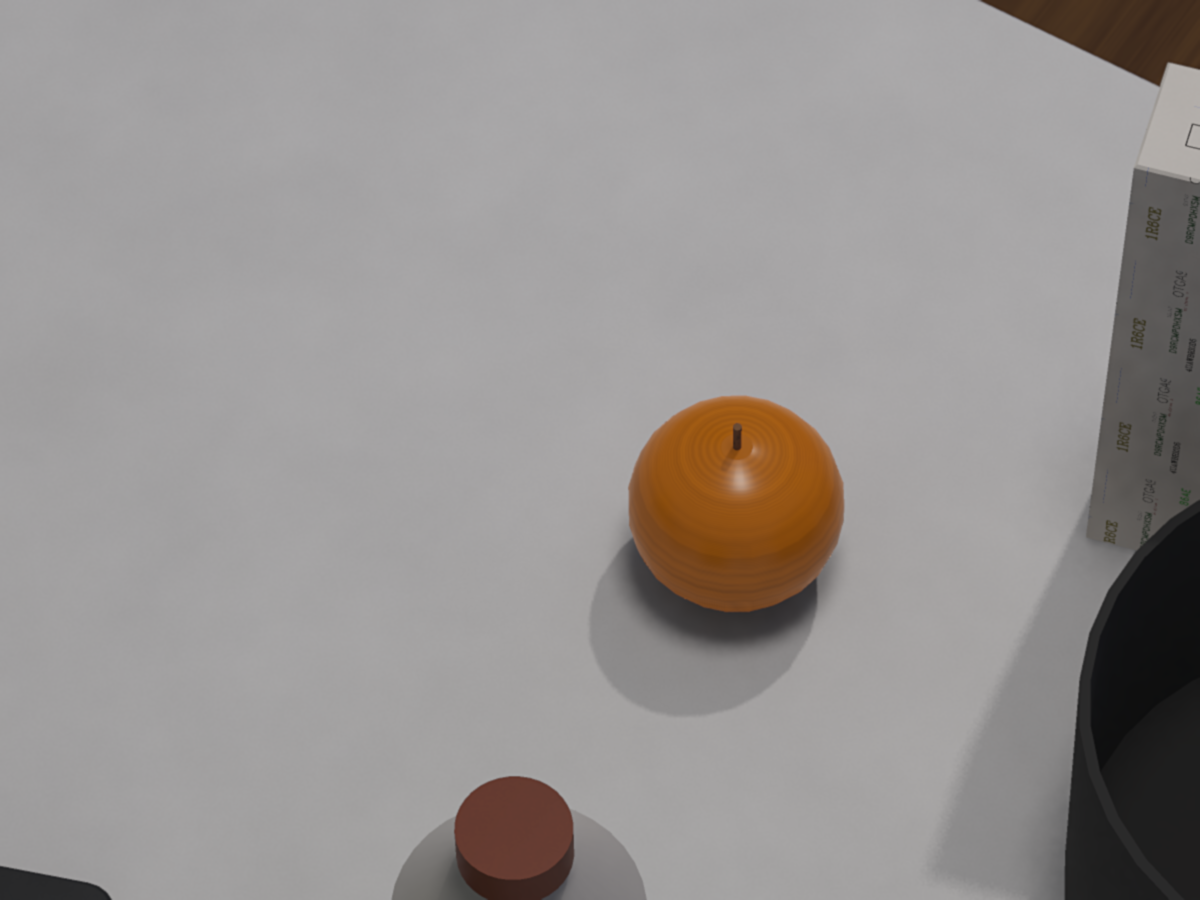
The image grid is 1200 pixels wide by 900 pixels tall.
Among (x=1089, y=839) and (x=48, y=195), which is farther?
(x=48, y=195)

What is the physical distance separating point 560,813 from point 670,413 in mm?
266

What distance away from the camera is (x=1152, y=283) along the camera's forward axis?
1282mm

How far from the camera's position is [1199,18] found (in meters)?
2.398

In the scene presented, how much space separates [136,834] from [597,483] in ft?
0.585

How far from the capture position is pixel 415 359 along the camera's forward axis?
1.433m

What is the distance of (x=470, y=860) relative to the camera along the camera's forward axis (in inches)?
46.05

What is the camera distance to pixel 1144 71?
237.9 cm

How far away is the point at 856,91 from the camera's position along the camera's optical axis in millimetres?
1490

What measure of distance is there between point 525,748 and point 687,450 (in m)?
0.098

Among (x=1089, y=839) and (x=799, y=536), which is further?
(x=799, y=536)

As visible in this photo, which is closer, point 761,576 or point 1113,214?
point 761,576

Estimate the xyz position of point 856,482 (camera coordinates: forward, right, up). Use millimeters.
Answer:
(1405, 77, -10)

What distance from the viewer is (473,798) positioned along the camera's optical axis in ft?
3.871

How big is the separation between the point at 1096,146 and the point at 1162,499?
15.8 centimetres

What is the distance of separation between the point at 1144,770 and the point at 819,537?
115 millimetres

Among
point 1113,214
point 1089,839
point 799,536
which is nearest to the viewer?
point 1089,839

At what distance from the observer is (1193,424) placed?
4.360 ft

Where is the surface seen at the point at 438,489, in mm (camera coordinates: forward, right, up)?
(1406, -49, -12)

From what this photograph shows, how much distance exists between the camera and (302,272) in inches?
57.18

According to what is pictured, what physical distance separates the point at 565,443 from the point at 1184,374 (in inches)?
8.01

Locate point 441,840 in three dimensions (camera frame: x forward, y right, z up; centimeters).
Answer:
(120.8, -4.1, -10.1)

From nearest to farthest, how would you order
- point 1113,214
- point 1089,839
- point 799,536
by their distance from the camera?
point 1089,839, point 799,536, point 1113,214
